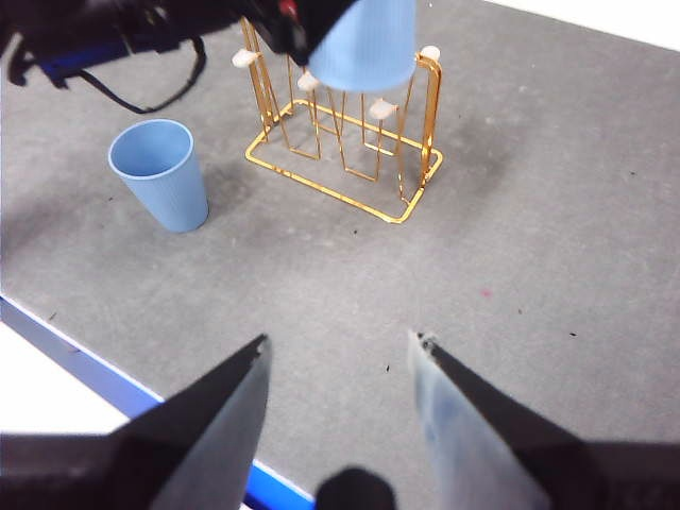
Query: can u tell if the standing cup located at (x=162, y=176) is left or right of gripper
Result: left
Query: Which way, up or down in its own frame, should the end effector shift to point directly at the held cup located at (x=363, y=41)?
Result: up
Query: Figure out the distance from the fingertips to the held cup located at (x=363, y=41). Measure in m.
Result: 0.237 metres
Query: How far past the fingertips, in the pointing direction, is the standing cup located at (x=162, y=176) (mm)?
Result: 349 millimetres
